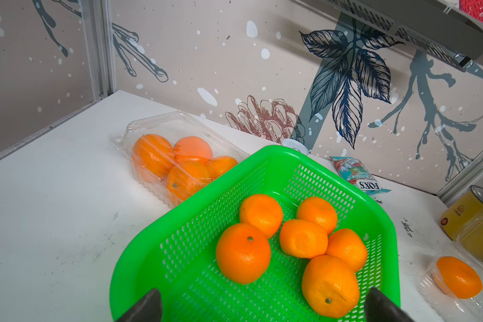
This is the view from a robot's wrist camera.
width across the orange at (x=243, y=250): 3 in
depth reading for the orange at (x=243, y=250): 10 in
